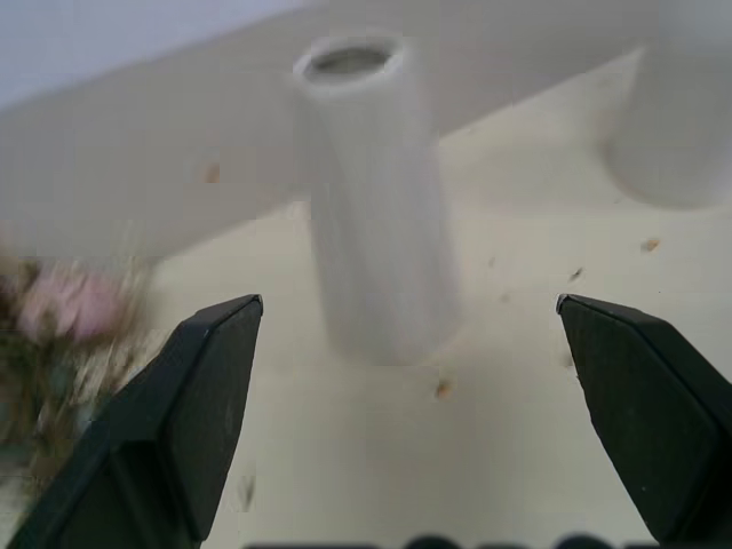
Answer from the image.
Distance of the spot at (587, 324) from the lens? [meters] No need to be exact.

0.09

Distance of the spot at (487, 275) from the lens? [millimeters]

281

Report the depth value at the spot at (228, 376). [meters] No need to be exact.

0.08

